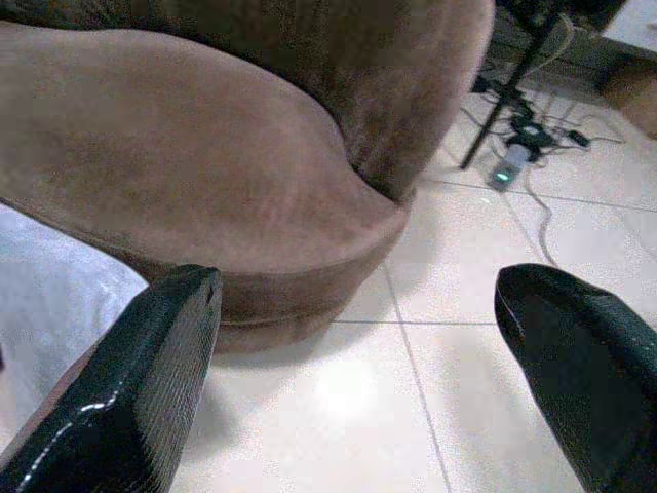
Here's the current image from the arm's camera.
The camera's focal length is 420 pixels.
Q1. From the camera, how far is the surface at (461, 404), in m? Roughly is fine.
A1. Roughly 0.93 m.

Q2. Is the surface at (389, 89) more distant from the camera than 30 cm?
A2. yes

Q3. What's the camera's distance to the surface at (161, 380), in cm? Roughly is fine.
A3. It's roughly 7 cm from the lens.

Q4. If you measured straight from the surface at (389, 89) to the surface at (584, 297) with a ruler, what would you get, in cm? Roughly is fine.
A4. Roughly 61 cm.

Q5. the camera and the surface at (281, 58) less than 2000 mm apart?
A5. yes

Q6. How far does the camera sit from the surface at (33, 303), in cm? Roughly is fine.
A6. Around 44 cm.

